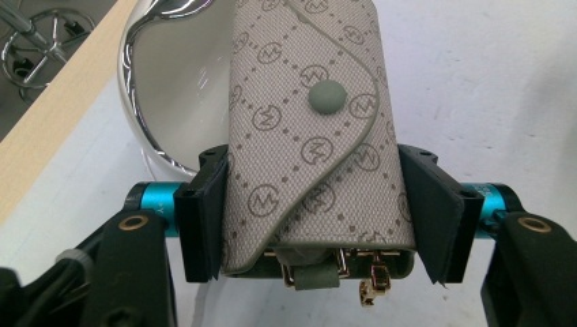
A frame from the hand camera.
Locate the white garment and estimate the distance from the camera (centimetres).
There isn't a white garment in this view.
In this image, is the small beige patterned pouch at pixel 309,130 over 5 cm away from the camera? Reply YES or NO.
YES.
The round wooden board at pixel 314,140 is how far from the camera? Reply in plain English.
I don't see a round wooden board.
